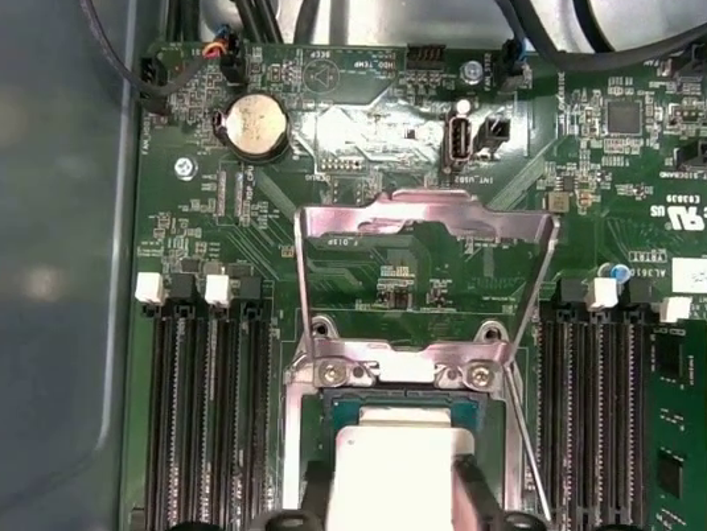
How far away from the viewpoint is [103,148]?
0.521 feet

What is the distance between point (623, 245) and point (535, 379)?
0.053 meters

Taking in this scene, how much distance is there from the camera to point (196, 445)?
6.55 inches

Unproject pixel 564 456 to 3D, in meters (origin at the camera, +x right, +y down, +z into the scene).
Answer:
(0.067, 0.061, 0.164)

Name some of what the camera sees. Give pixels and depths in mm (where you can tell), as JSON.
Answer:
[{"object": "cpu cover", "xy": [426, 215]}, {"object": "coin battery", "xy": [257, 126], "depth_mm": 169}, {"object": "case wall", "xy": [37, 275], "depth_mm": 128}, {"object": "thin wire locking lever", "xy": [531, 451]}]

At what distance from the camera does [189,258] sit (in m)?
0.172

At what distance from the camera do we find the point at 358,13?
0.193 metres

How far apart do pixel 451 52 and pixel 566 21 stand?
5.0 cm

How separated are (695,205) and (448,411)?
4.24 inches

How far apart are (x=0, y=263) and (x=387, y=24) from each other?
14.8 centimetres

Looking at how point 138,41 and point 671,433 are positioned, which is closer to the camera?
point 671,433

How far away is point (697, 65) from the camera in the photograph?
164 mm

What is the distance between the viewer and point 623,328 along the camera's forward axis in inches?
6.42

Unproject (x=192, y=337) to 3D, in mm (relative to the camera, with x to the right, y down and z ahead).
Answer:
(-51, 23, 167)

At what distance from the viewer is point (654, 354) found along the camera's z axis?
0.520 ft

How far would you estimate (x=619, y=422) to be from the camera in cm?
16.3
